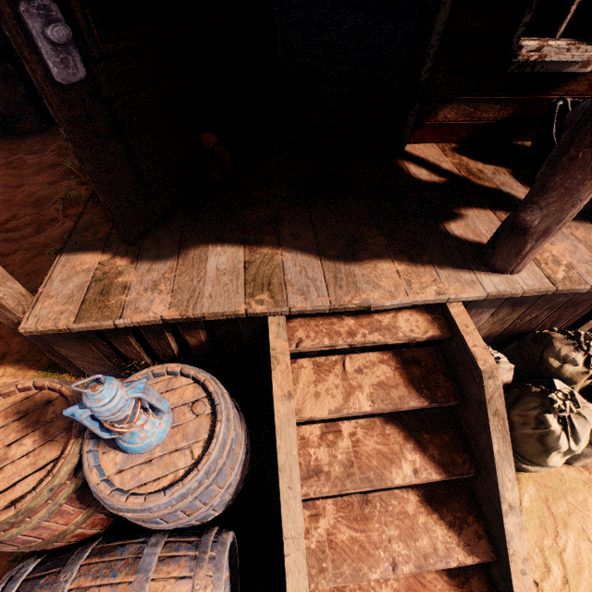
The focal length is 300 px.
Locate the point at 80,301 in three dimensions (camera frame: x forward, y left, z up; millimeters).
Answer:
(1757, 1282, -30)

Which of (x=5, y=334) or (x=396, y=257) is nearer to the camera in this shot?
(x=396, y=257)

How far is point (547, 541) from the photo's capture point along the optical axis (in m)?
1.91

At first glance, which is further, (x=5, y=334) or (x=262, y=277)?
(x=5, y=334)

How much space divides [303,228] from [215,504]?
1.76 metres

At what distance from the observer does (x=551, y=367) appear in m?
2.13

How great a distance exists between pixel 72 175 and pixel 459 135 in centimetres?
506

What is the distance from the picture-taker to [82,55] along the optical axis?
4.56 feet

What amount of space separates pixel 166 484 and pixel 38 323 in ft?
3.90

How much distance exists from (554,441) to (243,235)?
2.41 metres

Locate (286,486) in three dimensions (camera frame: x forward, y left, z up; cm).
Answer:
(147, 5, -95)

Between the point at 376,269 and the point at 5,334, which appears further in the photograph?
the point at 5,334

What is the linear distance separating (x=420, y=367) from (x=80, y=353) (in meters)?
2.29

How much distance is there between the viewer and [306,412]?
1.71 metres

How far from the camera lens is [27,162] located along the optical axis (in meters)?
4.24

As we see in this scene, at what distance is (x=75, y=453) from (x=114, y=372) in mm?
1153

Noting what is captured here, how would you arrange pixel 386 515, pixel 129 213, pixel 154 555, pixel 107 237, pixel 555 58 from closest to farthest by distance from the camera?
pixel 154 555, pixel 386 515, pixel 129 213, pixel 107 237, pixel 555 58

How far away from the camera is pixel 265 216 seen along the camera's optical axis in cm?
227

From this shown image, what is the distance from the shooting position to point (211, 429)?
4.42ft

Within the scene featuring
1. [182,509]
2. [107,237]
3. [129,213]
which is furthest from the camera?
[107,237]

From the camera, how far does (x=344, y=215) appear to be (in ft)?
7.63

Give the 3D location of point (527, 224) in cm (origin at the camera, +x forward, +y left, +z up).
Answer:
(165, -129, 40)

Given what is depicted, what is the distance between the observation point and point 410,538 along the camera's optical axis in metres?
1.65
